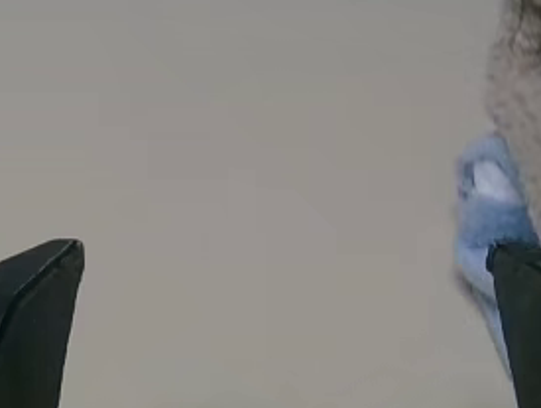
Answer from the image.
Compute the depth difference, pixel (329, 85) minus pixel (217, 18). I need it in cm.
-6.7

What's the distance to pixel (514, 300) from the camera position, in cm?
11.7

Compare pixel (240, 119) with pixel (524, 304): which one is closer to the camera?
pixel (524, 304)

